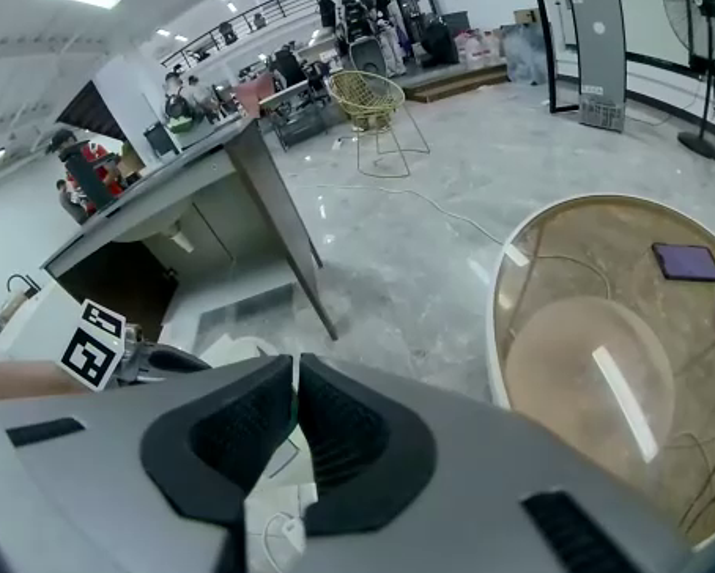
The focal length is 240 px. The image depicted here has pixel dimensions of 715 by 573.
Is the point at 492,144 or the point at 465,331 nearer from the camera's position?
the point at 465,331

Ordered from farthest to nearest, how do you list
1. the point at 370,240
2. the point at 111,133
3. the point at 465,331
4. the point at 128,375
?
the point at 111,133
the point at 370,240
the point at 465,331
the point at 128,375

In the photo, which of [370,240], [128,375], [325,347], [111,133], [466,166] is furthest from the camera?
[111,133]

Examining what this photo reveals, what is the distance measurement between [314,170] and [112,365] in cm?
224.5

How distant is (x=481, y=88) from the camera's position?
8.257 ft

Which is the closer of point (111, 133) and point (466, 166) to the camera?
point (466, 166)

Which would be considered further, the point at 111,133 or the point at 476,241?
the point at 111,133

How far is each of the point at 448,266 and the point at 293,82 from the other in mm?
4101

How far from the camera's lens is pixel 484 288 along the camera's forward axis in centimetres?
87.7

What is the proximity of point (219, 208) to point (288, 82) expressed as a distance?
12.425 ft

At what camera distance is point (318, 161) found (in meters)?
2.21

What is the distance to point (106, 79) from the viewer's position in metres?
1.46

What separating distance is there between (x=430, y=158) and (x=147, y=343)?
6.174ft

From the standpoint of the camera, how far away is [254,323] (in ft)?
3.46

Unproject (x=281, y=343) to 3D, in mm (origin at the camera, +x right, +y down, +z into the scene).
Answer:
(-304, 244, 951)

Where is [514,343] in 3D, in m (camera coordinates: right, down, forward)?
(0.370, 0.144, 0.544)

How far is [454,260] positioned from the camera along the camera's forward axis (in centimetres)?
99.4

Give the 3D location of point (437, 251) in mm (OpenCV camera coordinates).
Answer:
(352, -147, 1050)

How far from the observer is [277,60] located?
2.74 meters

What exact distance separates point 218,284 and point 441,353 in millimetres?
934

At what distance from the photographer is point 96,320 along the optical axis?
0.18m

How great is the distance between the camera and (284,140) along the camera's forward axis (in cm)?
294.7

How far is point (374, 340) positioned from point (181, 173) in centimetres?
77.2
